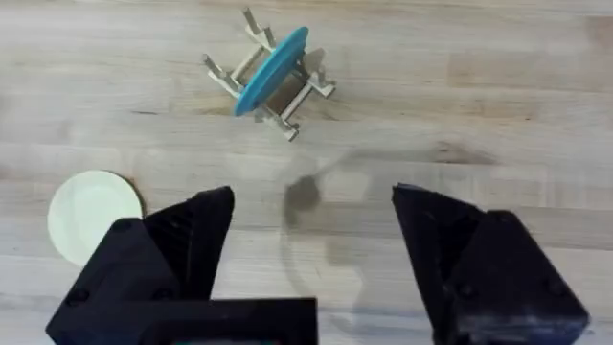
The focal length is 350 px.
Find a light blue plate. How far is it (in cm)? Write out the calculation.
Pixel: (278, 66)
Edge pixels: (238, 115), (308, 29)
Size in the image = √((308 − 238)² + (115 − 29)²) = 111 px
True size ≈ 10.5 cm
Distance = focal length × true size / size in the image = 350 × 10.5 / 111 = 33.1 cm
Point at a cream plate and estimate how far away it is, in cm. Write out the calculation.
Pixel: (94, 200)
Edge pixels: (52, 242), (125, 181)
Size in the image = √((125 − 52)² + (242 − 181)²) = 95 px
True size ≈ 11.7 cm
Distance = focal length × true size / size in the image = 350 × 11.7 / 95 = 43.1 cm
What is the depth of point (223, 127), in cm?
42.4
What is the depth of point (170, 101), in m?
0.43
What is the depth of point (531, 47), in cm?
41.3
